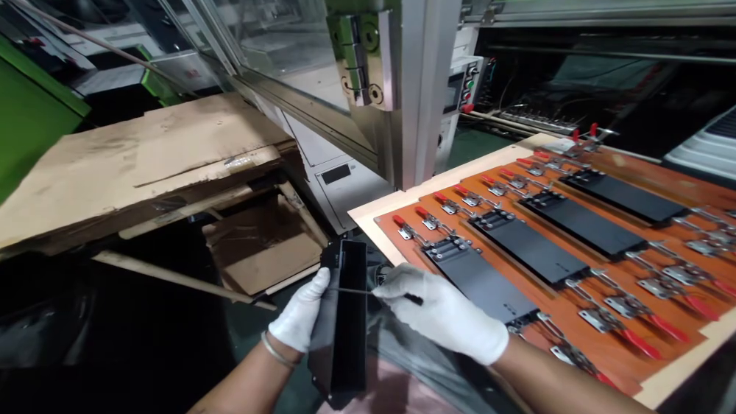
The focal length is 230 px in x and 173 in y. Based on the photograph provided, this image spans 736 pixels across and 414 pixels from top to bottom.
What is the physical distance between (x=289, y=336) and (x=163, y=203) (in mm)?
387

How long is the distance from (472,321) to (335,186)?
672mm

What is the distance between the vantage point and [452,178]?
71.7cm

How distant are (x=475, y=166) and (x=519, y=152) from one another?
16.0 centimetres

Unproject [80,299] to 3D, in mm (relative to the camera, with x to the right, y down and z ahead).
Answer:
(-1309, 557, 1020)

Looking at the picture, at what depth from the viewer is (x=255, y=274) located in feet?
3.082

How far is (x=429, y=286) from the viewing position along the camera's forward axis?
0.264m

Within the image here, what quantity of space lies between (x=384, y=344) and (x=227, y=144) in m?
0.577

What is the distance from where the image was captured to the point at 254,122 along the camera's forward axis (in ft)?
1.559

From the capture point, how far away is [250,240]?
1089 mm

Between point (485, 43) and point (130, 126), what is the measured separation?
1.909 metres

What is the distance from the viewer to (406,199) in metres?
0.672

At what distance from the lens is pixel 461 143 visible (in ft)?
6.235

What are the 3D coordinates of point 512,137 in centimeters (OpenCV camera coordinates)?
(107.1, -69.7, 176.4)

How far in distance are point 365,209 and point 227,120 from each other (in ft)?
1.483

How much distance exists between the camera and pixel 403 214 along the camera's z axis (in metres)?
0.620

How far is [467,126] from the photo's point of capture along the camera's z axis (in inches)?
74.75

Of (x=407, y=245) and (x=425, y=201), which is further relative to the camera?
(x=425, y=201)

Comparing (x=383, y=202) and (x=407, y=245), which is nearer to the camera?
(x=407, y=245)

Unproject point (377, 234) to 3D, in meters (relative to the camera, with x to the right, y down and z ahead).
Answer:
(0.021, 0.089, 0.597)
